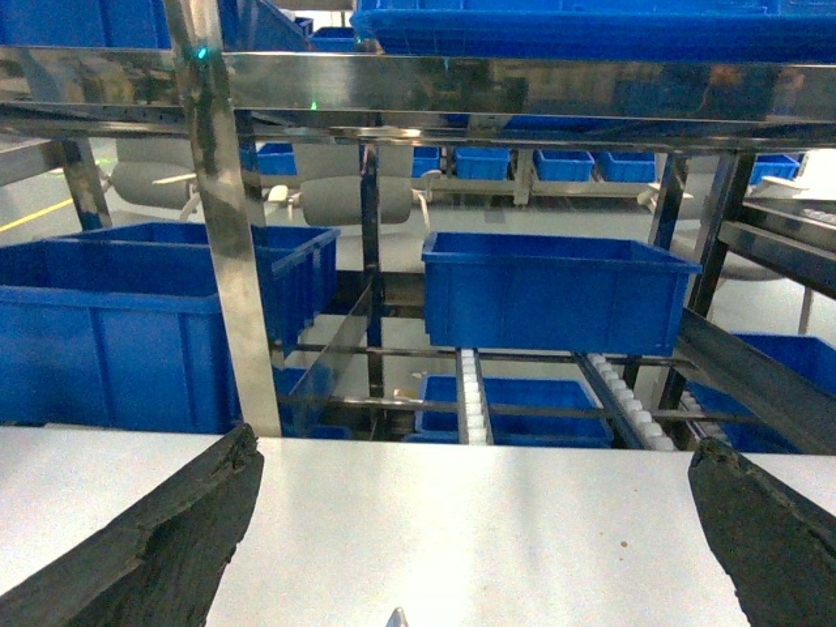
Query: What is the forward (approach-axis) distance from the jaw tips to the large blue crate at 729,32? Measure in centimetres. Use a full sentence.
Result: Projected onto the approach axis, the distance from the fingertips to the large blue crate at 729,32 comes to 32.6 cm.
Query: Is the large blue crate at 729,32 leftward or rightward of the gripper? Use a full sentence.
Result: With the gripper as reference, the large blue crate at 729,32 sits to the right.
